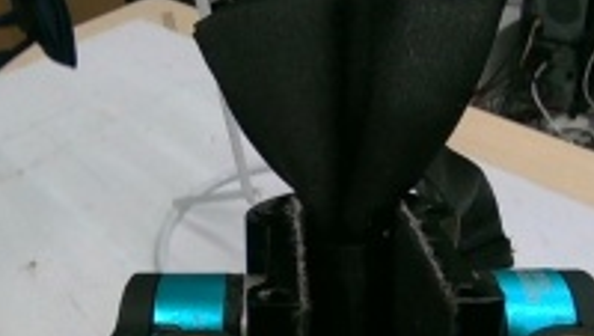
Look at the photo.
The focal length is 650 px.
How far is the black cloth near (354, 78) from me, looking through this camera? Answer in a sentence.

The black cloth near (354, 78) sits about 83 millimeters away.

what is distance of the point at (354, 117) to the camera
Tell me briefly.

Around 84 millimeters.

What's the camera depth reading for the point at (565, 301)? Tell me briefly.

80 millimeters.

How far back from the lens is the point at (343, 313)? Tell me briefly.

About 92 millimeters from the camera.

